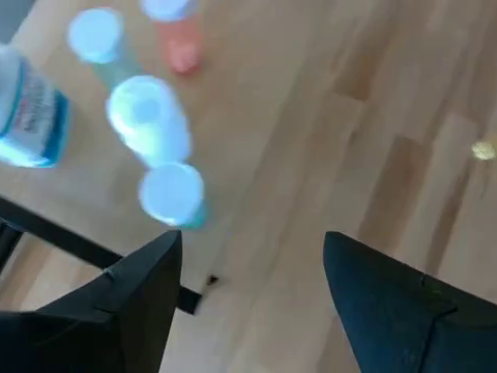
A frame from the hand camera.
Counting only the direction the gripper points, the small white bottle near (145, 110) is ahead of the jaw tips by 0.06m.
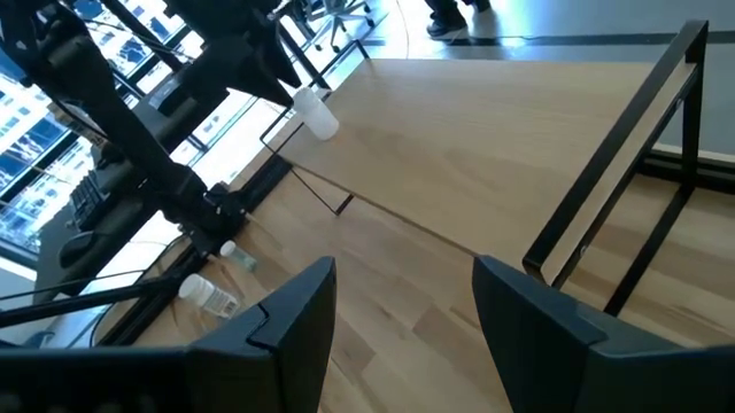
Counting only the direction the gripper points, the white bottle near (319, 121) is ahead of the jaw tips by 0.36m.
